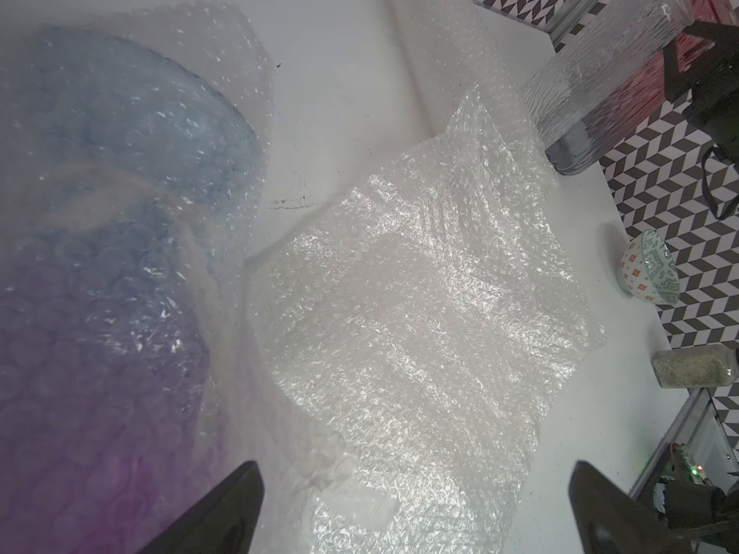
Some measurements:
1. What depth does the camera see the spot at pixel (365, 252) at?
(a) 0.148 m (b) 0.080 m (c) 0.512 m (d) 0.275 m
d
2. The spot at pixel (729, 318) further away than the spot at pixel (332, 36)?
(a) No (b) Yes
b
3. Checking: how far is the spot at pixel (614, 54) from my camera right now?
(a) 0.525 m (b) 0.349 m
b
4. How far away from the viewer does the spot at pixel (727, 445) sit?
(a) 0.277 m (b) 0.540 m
b
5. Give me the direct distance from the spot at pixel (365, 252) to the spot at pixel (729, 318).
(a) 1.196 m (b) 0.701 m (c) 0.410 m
b
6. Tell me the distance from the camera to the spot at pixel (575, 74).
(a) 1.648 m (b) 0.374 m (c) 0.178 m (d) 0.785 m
b
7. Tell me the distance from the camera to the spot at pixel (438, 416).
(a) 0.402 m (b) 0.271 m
b
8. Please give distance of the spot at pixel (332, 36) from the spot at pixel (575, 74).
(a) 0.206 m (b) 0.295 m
b
